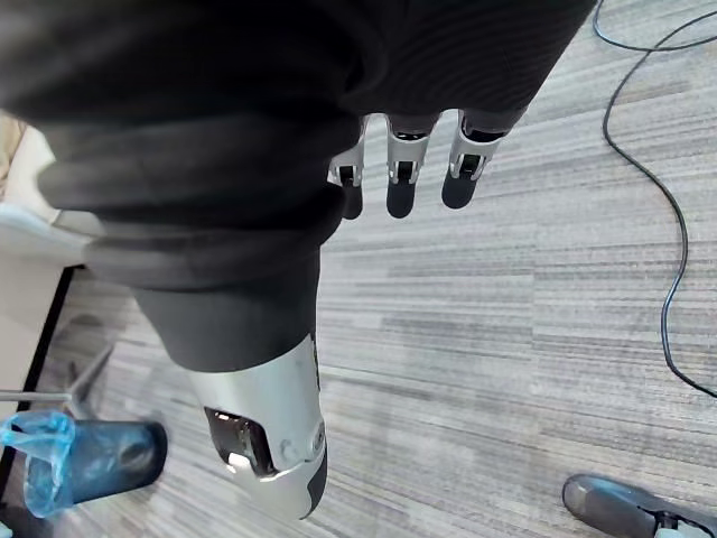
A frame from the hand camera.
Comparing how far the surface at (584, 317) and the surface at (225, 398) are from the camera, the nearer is the surface at (225, 398).
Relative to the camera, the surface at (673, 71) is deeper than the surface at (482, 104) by 50.8 centimetres.
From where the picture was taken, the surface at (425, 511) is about 58.6 centimetres away.
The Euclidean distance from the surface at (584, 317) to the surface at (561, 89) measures 47.4 centimetres.
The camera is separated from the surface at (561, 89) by 69.0 centimetres.
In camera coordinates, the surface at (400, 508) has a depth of 60.8 centimetres.
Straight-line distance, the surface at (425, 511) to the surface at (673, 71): 90.0 centimetres.
